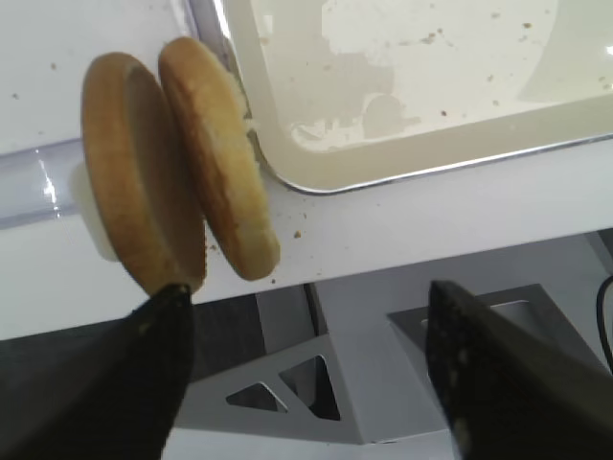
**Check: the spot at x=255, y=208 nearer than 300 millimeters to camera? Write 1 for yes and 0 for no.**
1

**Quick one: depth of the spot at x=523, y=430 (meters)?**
0.071 meters.

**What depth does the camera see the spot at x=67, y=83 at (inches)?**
8.0 inches.

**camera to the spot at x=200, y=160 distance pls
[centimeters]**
15.3 centimeters.

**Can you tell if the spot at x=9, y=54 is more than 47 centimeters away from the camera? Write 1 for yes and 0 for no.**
0

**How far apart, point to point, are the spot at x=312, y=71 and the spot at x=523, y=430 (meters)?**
0.163 meters.

